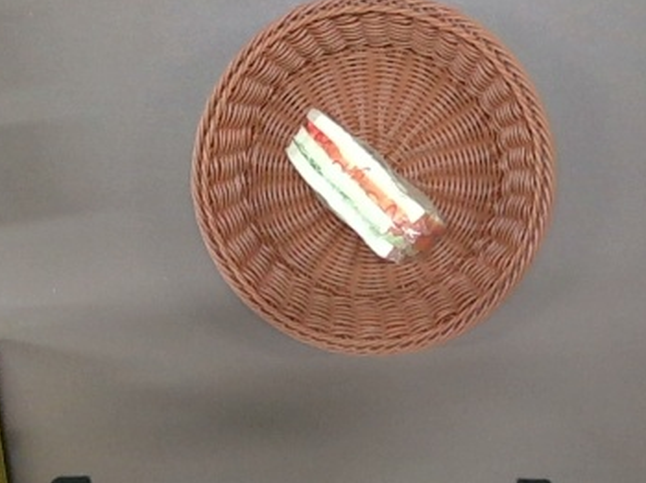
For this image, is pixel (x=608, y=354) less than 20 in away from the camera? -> nope
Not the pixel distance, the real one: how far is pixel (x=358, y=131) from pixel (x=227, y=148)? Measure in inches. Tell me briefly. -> Roughly 4.4 in.
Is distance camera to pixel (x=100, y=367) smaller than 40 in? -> yep
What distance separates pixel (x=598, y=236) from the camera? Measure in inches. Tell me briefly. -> It's 24.8 in away.
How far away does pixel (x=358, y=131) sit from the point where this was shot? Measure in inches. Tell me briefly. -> I'd estimate 24.1 in.
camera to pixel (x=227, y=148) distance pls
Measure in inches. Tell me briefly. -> Maybe 24.0 in.
